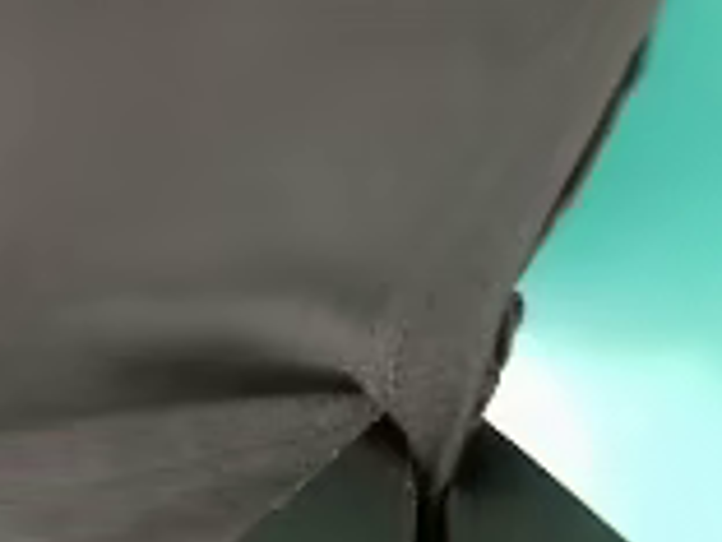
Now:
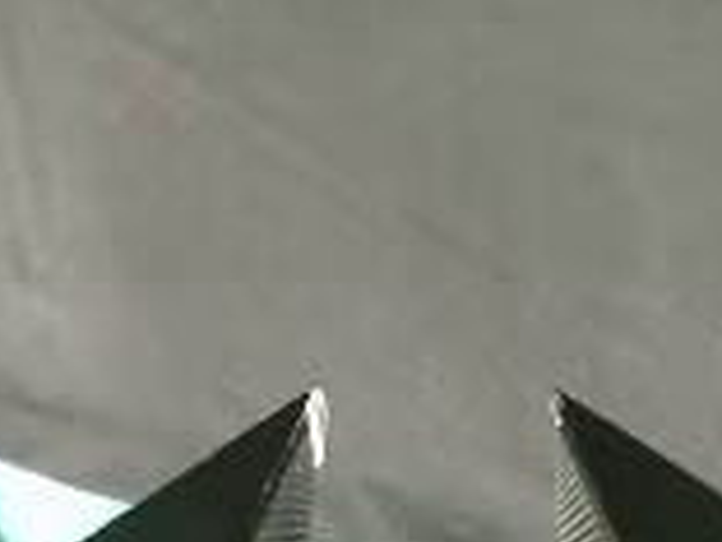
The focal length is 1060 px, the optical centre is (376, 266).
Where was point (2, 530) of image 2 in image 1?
out of view
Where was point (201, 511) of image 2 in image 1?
on the gripper
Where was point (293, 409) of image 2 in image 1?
on the gripper
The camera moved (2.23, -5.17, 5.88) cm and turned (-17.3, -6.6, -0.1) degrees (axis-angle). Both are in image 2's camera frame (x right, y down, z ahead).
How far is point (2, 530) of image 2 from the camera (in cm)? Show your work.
In image 1: out of view, so can't triangulate
Depth ≈ 49.8 cm
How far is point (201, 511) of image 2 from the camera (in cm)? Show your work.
In image 1: it moves with the camera, so can't triangulate
Depth ≈ 12.1 cm
